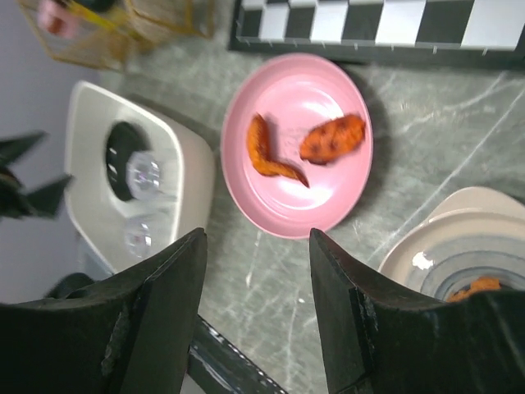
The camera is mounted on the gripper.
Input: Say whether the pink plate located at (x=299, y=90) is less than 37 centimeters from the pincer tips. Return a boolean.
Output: True
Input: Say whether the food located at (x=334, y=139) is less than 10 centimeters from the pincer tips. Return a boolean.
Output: False
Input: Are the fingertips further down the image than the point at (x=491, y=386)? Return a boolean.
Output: False
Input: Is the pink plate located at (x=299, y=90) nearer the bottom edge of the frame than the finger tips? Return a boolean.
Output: False
